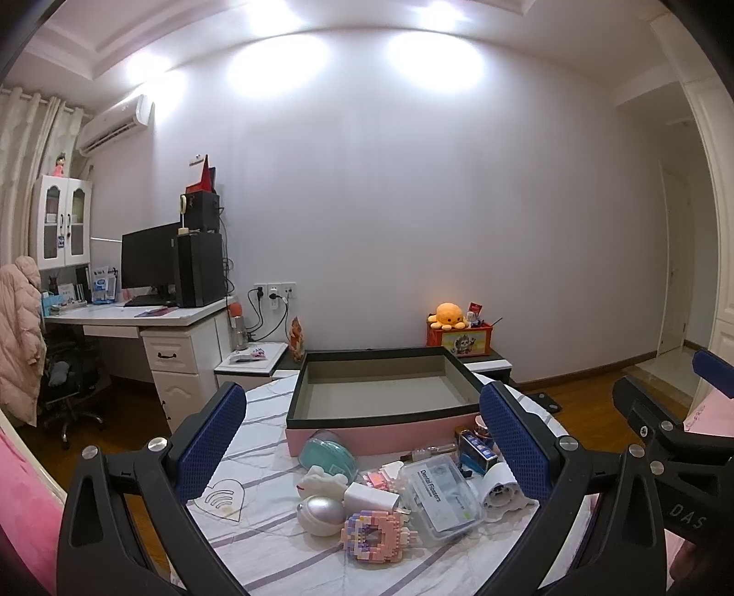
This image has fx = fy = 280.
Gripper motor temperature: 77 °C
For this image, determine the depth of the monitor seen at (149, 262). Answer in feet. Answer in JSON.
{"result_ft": 4.4}
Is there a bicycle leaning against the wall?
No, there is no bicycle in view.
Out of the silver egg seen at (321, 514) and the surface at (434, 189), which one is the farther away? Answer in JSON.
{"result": "surface at (434, 189)"}
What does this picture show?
A gripper's two jaws reach over a table holding a box and assorted small items, in a room with a desk and a plain wall.
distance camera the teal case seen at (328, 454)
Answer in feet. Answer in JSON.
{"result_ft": 0.9}
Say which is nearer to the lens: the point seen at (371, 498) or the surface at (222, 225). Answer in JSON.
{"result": "point seen at (371, 498)"}
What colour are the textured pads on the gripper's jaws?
Dark blue
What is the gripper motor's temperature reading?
77 °C
